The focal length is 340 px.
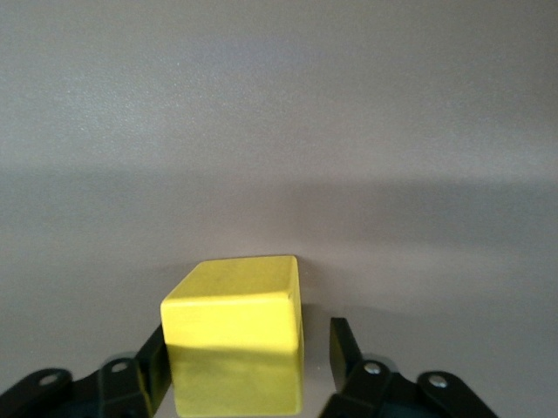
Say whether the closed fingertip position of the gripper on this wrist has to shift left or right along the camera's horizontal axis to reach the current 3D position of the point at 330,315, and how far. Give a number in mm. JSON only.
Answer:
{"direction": "right", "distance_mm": 36}

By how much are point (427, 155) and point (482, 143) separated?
0.025 m

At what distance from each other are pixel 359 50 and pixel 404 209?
0.248ft

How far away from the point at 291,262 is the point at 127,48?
0.125 meters

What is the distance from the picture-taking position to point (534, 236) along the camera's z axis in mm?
158

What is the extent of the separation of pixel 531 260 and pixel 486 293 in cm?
2.6

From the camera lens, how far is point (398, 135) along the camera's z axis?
154 mm

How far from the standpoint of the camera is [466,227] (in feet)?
0.522

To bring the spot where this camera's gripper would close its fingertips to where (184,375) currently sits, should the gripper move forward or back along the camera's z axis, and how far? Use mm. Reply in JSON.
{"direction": "back", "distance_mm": 36}

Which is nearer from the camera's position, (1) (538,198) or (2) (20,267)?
(1) (538,198)

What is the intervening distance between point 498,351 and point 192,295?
0.503 ft

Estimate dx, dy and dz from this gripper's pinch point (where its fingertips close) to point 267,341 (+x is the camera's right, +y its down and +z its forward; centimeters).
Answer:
(0.6, -1.1, -4.0)

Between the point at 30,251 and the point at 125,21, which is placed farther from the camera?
the point at 30,251

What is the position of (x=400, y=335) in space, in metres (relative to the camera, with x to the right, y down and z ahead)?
(0.060, 0.064, 0.170)

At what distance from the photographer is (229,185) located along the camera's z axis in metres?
0.163

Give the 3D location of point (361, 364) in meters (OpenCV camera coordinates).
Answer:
(0.027, 0.052, 0.113)

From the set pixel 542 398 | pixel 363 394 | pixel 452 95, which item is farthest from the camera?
pixel 542 398

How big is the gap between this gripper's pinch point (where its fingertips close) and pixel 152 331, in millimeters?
60

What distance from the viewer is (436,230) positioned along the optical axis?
0.525 feet

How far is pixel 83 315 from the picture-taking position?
180 millimetres

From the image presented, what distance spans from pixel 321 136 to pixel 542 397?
173 millimetres

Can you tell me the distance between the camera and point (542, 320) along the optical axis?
16.4 centimetres

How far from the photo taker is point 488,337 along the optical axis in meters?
0.167

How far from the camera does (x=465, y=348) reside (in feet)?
0.554

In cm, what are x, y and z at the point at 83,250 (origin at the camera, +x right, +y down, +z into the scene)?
(-10.3, 2.1, 17.3)

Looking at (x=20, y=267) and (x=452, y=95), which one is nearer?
(x=452, y=95)

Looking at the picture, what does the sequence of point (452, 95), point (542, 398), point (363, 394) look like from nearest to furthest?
point (363, 394)
point (452, 95)
point (542, 398)
